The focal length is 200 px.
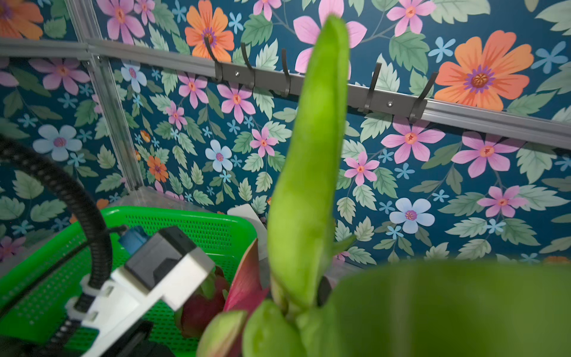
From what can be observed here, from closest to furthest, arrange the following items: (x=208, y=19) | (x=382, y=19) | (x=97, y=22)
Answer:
(x=382, y=19)
(x=208, y=19)
(x=97, y=22)

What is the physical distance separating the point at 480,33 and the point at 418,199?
0.278 metres

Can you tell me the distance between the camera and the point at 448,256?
1.462 ft

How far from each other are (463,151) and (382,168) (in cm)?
13.7

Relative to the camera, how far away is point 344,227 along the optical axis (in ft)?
1.686

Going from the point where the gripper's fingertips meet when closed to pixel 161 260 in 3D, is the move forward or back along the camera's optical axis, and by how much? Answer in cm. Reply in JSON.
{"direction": "forward", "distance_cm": 3.5}

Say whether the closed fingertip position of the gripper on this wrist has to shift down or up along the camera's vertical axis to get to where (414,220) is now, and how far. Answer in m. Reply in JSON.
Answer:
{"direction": "down", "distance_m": 0.047}

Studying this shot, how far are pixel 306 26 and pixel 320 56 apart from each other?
1.194ft

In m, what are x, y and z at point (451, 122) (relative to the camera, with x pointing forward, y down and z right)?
(0.322, -0.076, 0.252)

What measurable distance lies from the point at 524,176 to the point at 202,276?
0.505m

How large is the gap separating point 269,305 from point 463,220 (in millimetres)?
490

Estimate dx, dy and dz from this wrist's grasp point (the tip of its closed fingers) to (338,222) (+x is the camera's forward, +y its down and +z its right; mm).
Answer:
(419, 67, 112)

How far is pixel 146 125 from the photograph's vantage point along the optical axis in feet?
1.942

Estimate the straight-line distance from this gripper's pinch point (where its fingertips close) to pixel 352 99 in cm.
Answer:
33.1

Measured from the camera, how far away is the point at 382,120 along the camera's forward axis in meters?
0.386

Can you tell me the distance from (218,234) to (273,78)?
358 millimetres

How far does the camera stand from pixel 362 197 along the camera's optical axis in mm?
467

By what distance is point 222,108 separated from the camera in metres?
0.489

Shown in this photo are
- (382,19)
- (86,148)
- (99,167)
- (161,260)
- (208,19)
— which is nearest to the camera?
(161,260)

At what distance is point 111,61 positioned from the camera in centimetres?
53.4

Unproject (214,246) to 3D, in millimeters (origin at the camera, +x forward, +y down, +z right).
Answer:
(500, 169, -201)

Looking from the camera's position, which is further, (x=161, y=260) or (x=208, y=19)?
(x=208, y=19)

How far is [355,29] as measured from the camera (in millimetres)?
337

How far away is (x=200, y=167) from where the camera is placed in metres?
0.592

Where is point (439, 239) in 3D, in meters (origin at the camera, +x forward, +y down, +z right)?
(0.440, 0.135, 0.319)

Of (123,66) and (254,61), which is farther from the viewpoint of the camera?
(123,66)

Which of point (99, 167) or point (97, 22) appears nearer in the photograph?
point (97, 22)
